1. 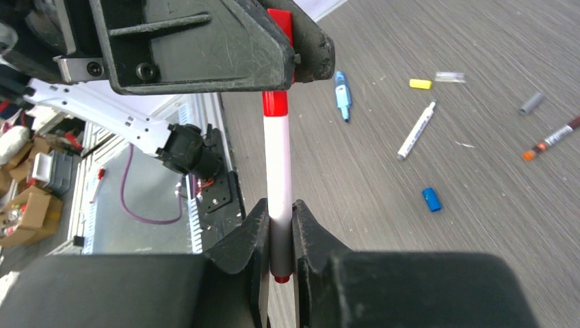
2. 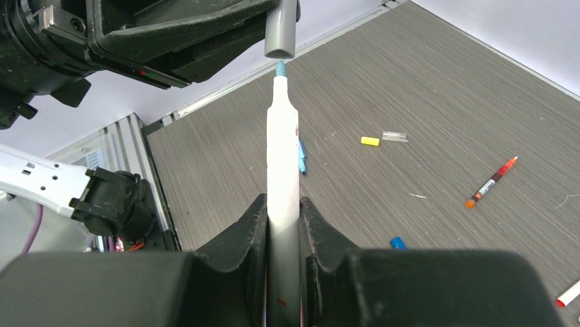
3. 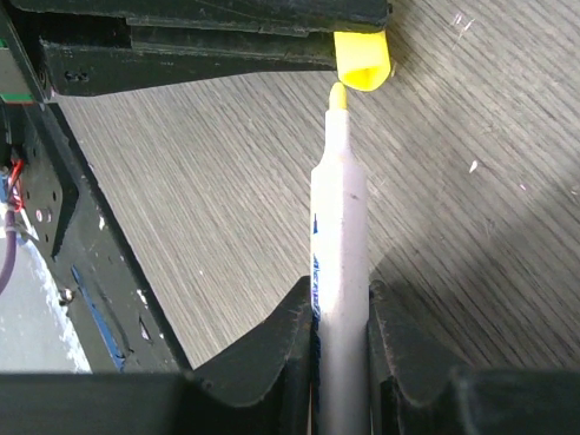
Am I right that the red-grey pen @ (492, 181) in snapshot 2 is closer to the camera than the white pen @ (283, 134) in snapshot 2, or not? No.
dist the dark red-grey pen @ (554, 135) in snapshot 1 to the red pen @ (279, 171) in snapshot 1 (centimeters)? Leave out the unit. 41.8
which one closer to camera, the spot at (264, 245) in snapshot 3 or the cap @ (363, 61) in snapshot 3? cap @ (363, 61) in snapshot 3
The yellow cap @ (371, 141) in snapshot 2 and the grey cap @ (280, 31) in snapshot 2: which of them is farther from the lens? yellow cap
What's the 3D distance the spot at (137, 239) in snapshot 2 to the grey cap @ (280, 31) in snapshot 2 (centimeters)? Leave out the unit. 49.8
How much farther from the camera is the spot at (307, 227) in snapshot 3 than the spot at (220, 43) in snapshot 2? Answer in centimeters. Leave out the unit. 2.6
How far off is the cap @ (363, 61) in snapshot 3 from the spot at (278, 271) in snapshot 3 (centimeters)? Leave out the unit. 8.7
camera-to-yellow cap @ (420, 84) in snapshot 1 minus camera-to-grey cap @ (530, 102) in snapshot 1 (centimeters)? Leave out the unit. 9.1
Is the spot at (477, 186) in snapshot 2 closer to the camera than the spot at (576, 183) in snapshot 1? No.
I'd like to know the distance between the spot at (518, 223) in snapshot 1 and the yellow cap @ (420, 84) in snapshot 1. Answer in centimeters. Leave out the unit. 24.7
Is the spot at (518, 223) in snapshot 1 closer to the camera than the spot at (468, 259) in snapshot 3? No.
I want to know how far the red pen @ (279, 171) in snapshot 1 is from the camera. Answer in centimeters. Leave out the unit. 11.2
